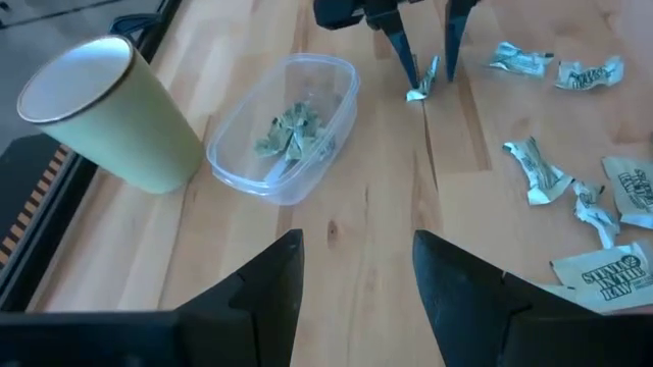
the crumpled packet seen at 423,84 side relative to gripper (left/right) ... right
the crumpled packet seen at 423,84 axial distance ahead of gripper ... 9.0in
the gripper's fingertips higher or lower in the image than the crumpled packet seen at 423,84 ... lower
